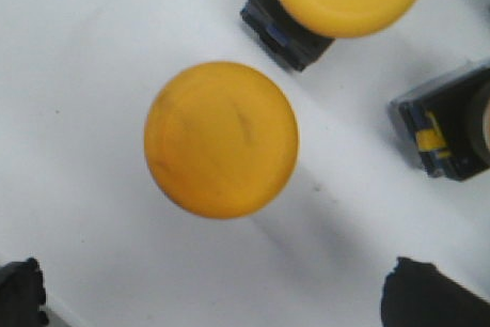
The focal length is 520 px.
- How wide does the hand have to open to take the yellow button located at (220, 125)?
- 3.7 centimeters
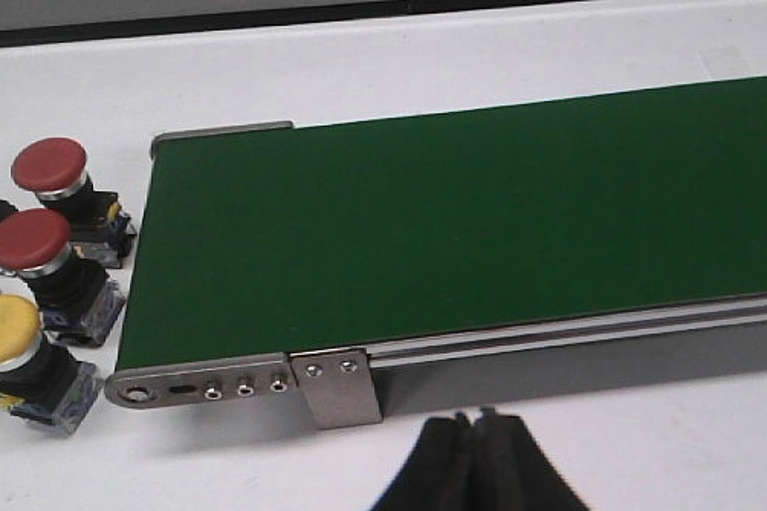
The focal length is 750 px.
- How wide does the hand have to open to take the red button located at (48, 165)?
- 3.7 centimeters
